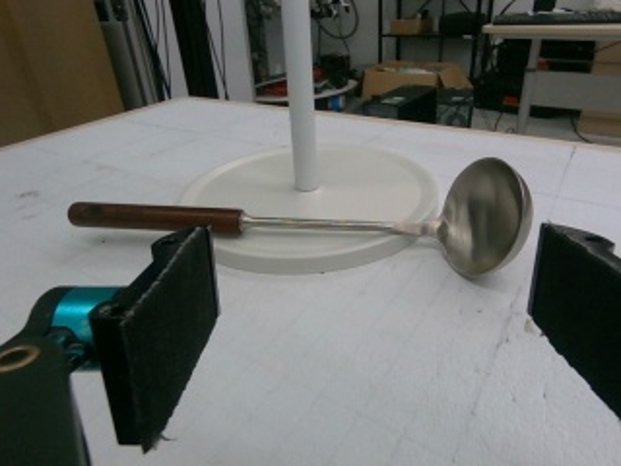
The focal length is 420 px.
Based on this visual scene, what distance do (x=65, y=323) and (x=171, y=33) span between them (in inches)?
62.42

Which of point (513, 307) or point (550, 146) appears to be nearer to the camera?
point (513, 307)

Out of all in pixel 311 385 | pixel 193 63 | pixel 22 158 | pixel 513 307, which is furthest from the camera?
pixel 193 63

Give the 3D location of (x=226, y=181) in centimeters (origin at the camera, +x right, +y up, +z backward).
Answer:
(-7.2, 4.4, -36.9)

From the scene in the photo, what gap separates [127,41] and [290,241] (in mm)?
2213

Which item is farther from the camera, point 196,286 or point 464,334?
point 464,334

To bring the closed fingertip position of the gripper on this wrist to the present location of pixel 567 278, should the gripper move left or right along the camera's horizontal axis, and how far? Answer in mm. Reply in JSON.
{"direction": "right", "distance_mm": 39}

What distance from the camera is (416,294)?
0.236m

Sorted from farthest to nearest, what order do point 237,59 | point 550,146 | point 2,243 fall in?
point 237,59, point 550,146, point 2,243

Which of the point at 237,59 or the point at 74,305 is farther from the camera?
the point at 237,59

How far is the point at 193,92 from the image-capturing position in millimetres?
1538

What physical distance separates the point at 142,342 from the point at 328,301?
0.172 meters

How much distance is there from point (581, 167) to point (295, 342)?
1.005ft

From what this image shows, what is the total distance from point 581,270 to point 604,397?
0.024 metres

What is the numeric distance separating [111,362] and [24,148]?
591mm

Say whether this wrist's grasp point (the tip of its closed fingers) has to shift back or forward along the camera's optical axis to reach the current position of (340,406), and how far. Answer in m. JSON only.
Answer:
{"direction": "forward", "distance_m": 0.067}

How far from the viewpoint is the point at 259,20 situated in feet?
9.742

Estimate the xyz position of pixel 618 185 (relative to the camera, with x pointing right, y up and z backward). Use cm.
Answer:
(24.9, 3.8, -32.7)

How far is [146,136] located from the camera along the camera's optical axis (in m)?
0.544

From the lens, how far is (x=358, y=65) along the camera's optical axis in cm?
337.6

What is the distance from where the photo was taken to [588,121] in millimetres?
2009

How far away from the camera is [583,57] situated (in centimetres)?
213.3

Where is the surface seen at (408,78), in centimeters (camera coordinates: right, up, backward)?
(59.6, 93.4, -252.2)

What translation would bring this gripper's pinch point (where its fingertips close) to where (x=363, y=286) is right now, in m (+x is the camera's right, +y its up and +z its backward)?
(0.018, -0.025, -0.134)

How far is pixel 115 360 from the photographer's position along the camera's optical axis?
0.218 feet

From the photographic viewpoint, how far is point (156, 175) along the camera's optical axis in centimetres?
42.5

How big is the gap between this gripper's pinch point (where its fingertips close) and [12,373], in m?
0.077
